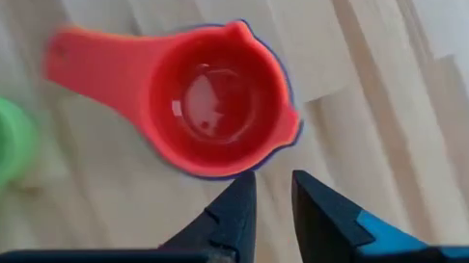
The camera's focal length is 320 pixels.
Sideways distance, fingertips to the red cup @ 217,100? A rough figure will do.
Left: 3 centimeters.
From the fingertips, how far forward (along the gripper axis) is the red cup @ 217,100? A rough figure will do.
11 centimeters.
